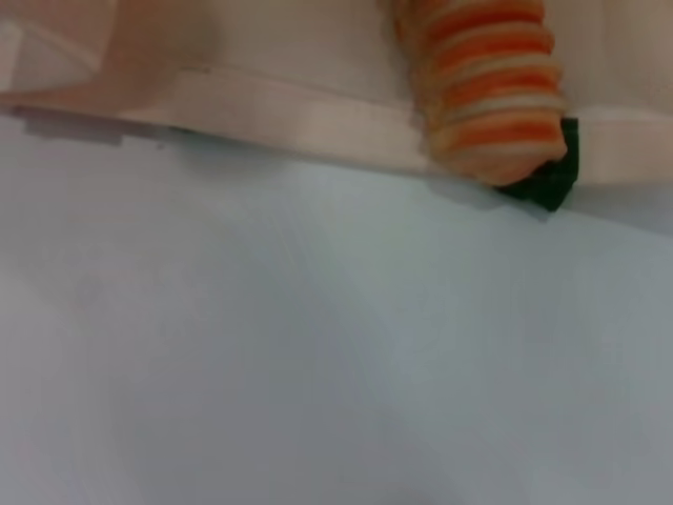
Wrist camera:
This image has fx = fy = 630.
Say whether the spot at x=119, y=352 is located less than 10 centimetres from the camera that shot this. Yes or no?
no
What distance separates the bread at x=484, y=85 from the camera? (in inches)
10.4 inches
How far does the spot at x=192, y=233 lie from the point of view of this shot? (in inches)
10.2 inches
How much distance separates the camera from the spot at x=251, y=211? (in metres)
0.267 metres
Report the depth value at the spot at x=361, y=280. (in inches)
10.6 inches
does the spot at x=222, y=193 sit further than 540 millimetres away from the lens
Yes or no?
no
